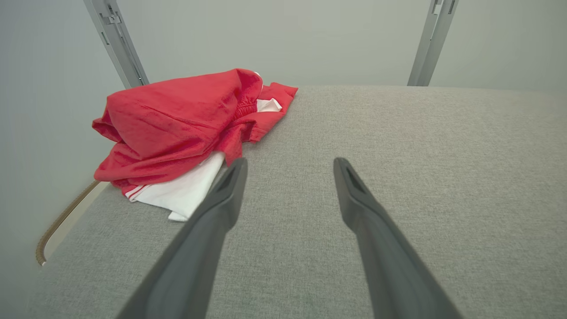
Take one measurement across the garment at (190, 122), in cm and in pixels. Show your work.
Actual size ≈ 30.1 cm
Edges: (114, 146), (296, 91)
Apparent size = √((296 - 114)² + (146 - 91)²) = 190 px
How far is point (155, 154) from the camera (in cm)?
24.7
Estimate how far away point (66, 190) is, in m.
0.501
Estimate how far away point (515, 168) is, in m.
0.244
